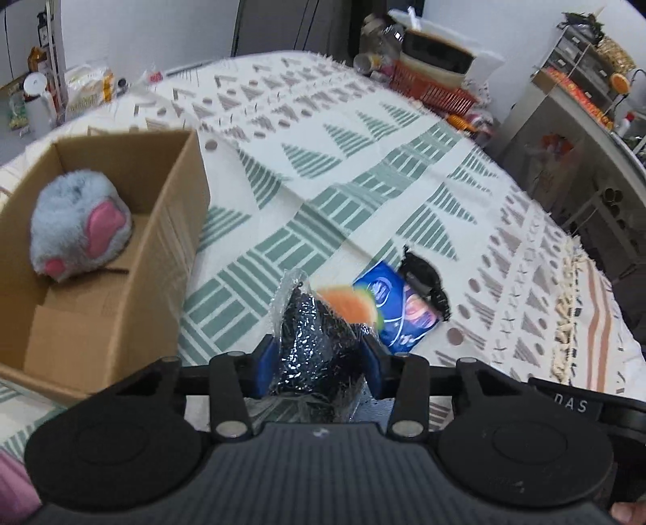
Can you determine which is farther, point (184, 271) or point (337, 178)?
point (337, 178)

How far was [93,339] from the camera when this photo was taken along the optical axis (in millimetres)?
176

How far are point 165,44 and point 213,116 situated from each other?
113.6cm

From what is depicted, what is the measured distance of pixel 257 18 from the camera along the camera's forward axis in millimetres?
1065

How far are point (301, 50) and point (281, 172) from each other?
1133mm

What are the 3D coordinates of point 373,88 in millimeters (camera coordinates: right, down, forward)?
(102, -345, 494)

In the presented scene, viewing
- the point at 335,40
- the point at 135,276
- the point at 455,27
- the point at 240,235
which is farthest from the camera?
the point at 455,27

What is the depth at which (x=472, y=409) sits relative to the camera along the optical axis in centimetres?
6.2

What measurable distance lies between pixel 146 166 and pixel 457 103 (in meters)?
0.62

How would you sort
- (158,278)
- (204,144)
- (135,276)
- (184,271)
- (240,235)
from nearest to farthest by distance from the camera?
(135,276)
(158,278)
(184,271)
(240,235)
(204,144)

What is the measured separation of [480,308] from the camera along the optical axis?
280mm

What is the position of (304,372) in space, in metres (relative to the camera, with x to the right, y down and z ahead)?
(-0.007, 0.045, 0.126)

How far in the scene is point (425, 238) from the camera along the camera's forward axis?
29.8 cm

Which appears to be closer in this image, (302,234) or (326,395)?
(326,395)

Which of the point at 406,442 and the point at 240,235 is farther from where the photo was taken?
the point at 240,235

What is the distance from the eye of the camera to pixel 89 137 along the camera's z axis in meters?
0.18

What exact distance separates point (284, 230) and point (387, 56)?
2.167 feet

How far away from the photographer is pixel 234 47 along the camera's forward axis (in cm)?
125.6

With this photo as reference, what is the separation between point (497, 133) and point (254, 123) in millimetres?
543

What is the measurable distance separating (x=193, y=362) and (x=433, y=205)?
0.989ft

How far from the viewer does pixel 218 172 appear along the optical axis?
0.29 metres

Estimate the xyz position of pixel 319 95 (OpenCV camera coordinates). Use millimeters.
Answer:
(0, -287, 437)

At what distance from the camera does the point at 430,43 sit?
17.02 inches
